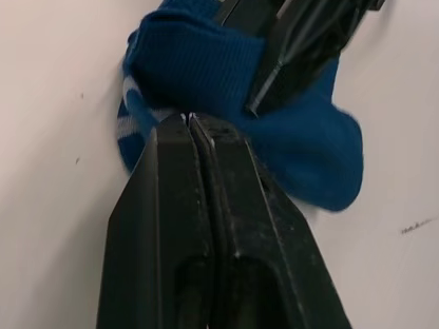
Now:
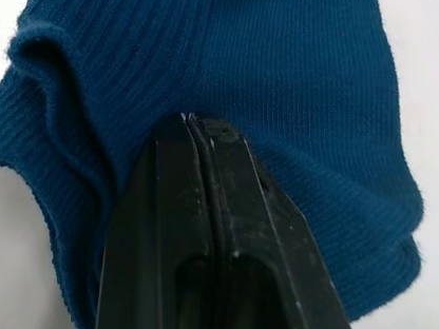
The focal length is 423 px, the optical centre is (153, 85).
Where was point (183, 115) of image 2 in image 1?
on the gripper
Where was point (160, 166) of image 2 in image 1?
on the gripper
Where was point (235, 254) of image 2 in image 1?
on the gripper
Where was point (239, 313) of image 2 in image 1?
on the gripper
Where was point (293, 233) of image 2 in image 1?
on the gripper
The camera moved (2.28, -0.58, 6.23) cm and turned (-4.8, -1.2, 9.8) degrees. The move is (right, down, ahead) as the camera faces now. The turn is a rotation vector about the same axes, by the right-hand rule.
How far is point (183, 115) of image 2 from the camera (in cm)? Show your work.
In image 1: it moves with the camera, so can't triangulate
Estimated depth ≈ 9.2 cm
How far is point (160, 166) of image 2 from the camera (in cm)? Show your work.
In image 1: it moves with the camera, so can't triangulate
Estimated depth ≈ 6.8 cm
